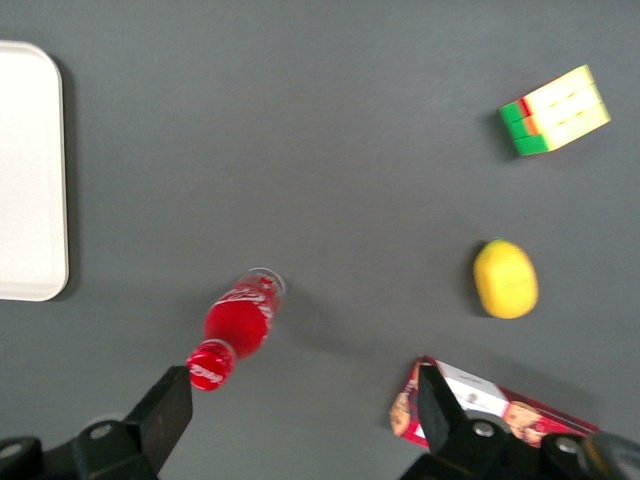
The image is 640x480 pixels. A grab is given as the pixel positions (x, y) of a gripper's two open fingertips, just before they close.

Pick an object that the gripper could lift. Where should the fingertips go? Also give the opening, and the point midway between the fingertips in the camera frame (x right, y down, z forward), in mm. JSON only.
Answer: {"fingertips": [[466, 299], [533, 263]], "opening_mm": 79, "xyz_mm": [186, 44, 407]}

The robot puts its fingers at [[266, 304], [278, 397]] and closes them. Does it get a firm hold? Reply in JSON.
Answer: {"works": false, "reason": "misses"}

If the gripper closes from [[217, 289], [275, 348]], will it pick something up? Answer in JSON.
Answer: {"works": false, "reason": "misses"}

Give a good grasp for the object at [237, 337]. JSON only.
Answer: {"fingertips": [[191, 320], [255, 372]]}

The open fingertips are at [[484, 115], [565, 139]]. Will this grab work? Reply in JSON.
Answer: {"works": false, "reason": "finger_hits_object"}

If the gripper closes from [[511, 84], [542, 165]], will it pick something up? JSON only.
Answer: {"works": true}

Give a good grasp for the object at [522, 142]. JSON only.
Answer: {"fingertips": [[536, 75], [558, 154]]}

